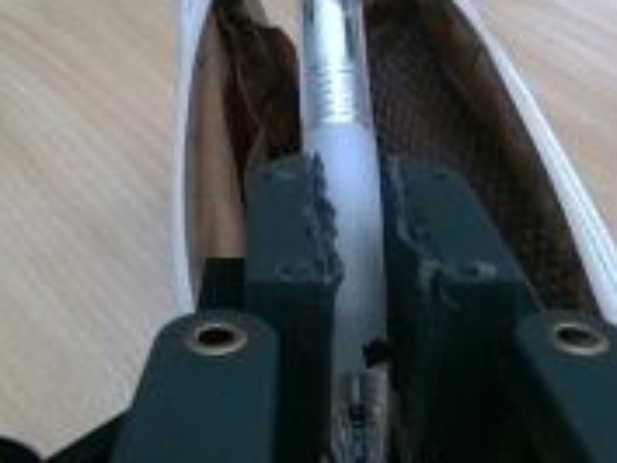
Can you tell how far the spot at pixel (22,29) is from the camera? That's 35.8 centimeters.
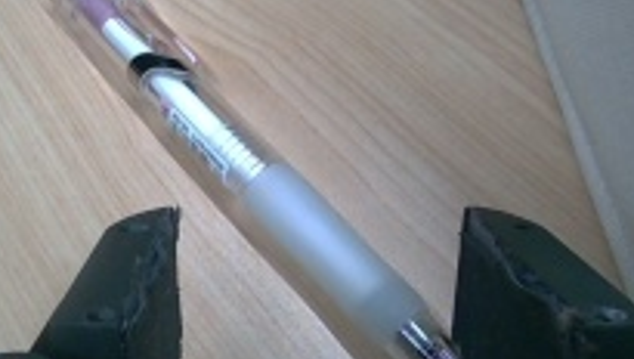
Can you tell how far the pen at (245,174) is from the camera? That's 13.0 centimeters.
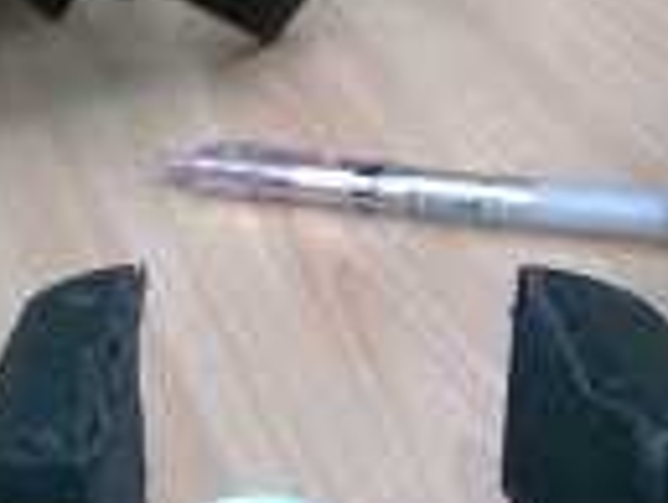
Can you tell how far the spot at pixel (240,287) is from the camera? That's 27.2 centimeters.
